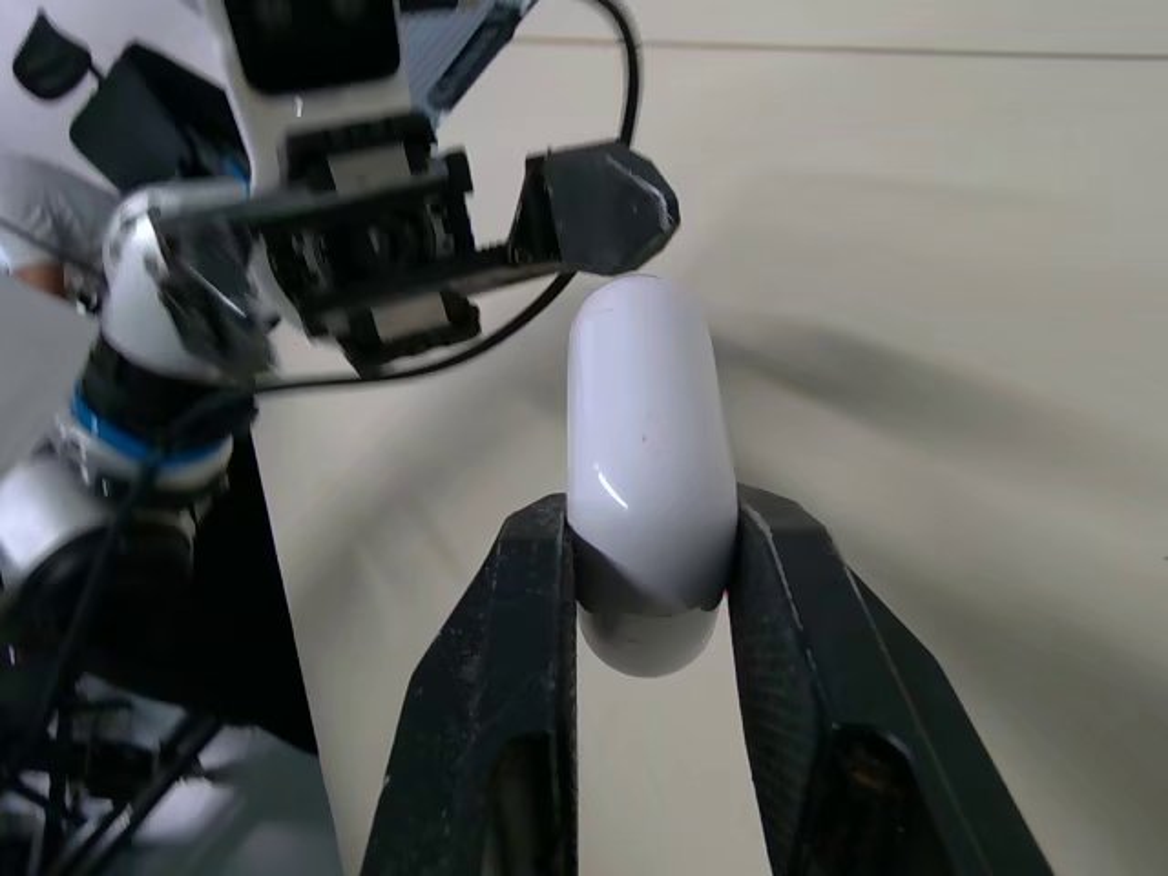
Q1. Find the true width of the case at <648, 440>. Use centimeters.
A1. 2.0 cm

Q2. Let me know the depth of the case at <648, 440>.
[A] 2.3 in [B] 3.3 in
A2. [B]

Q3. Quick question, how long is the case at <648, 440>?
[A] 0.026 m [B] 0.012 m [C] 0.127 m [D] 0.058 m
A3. [D]

